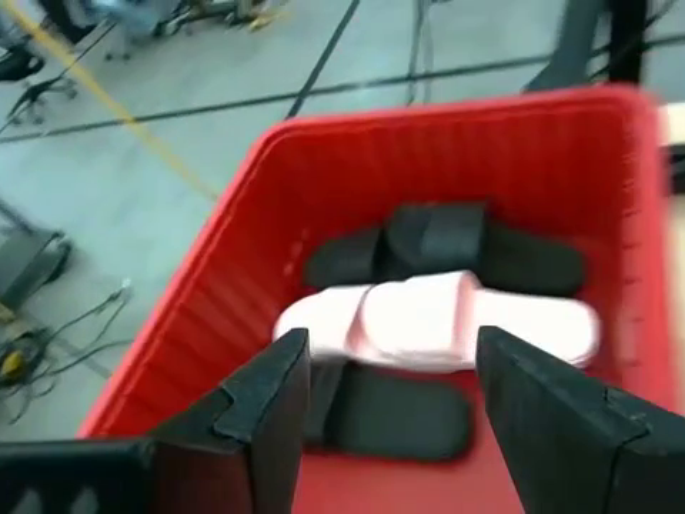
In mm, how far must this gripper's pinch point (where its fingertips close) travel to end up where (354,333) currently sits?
436

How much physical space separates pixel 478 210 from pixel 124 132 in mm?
3418

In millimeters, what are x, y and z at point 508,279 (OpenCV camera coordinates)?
(189, 25, 519)

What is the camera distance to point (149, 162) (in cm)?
297.1

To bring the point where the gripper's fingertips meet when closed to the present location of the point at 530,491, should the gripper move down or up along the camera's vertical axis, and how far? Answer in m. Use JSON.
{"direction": "down", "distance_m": 0.022}

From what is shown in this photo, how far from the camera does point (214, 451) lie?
4.8 centimetres

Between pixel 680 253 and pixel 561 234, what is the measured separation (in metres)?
0.13

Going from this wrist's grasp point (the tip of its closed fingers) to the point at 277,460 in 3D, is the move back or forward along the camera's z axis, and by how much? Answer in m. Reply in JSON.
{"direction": "back", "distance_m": 0.036}

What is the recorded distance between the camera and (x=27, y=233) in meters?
2.70

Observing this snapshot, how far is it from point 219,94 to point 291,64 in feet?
1.80

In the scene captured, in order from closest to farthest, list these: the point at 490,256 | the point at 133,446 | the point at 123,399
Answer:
the point at 133,446 < the point at 123,399 < the point at 490,256

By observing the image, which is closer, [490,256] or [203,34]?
[490,256]

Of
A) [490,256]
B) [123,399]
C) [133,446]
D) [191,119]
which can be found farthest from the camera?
[191,119]

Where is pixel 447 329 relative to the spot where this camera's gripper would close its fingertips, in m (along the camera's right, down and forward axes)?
(0.095, 0.054, 0.361)

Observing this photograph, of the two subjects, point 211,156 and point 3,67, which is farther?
point 3,67

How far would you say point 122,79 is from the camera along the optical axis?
13.288 feet

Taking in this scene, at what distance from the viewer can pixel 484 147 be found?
525 millimetres

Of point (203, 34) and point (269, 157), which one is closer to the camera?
point (269, 157)

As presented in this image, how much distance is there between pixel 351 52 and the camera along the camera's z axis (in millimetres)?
2901

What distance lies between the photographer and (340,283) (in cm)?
62.3

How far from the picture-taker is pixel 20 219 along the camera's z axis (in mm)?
2681

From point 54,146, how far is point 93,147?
1.734 ft

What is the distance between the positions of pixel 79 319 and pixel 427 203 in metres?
2.18

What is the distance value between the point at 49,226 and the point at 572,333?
10.682ft

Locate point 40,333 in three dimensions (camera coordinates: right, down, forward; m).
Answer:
(-1.454, 0.368, 2.235)

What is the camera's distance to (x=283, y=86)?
115.87 inches

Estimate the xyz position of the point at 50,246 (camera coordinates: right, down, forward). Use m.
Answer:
(-1.626, -0.060, 2.592)
